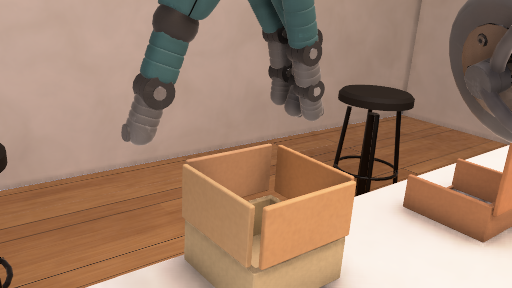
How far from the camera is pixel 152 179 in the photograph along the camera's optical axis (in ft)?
9.639

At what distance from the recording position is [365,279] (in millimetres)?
491

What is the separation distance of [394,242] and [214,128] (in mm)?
2962

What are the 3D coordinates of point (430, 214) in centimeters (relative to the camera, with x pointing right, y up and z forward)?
(23.8, -9.6, 63.3)

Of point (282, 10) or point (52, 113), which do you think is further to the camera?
point (52, 113)

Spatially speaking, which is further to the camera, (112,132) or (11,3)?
(112,132)

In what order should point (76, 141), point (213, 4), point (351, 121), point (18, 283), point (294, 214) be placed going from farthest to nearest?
point (351, 121) > point (76, 141) > point (18, 283) > point (294, 214) > point (213, 4)

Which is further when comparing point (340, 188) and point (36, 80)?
point (36, 80)

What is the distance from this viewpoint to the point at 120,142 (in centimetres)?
303.6

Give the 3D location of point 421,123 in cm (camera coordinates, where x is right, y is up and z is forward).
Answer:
(167.3, 20.7, 468.8)

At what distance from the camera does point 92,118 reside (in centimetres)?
287.2

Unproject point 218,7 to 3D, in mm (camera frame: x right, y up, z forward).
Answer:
(-259, 943, 3204)

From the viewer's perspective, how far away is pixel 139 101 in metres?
0.227

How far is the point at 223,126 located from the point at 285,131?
662 millimetres

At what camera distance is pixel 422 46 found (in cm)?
467.3

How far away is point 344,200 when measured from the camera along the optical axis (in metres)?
0.443

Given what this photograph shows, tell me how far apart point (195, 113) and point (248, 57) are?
23.39 inches

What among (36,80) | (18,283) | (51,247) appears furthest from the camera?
(36,80)

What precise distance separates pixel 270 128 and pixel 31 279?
90.86 inches

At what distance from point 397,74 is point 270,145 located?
449.5cm

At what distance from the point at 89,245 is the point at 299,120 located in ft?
7.535

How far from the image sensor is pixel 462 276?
1.666 feet

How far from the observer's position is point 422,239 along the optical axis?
1.905 ft
